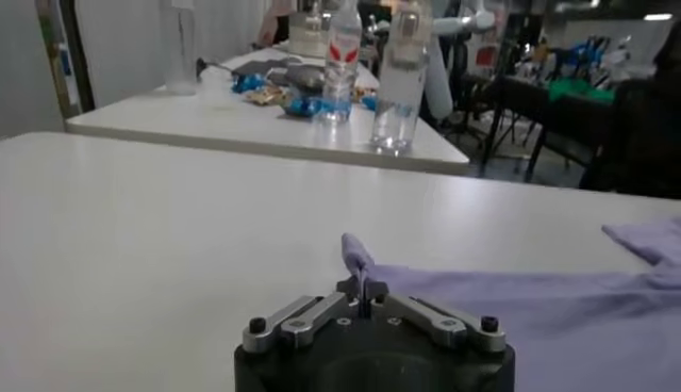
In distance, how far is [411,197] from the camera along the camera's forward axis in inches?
15.69

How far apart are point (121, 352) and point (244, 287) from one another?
77mm

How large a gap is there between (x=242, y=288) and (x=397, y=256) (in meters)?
0.127

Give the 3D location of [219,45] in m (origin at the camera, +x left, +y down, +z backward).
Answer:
(1.203, -1.546, -3.461)

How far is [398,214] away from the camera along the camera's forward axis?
1.172 ft

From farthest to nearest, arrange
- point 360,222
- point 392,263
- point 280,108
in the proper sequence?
point 280,108 > point 360,222 > point 392,263

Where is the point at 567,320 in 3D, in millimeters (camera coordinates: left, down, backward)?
(-157, 82, -241)

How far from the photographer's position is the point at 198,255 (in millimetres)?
261

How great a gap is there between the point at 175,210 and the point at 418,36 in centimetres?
39.2

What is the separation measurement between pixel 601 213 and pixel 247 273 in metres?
0.423

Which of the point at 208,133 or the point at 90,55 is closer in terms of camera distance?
the point at 208,133

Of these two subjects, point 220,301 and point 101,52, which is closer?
point 220,301

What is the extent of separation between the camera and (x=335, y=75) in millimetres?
647

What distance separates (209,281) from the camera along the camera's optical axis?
23.7cm

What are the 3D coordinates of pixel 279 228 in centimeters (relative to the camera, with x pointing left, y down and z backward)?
(5.4, 2.3, -30.8)

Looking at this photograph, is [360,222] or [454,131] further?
[454,131]

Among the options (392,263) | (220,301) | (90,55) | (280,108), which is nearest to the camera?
(220,301)

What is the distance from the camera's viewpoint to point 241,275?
246mm

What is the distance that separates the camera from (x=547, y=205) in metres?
0.427

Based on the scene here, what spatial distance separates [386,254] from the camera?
0.958 ft

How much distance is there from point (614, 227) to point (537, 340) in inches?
9.68

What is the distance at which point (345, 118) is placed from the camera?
68.7cm

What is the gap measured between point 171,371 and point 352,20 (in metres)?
0.619
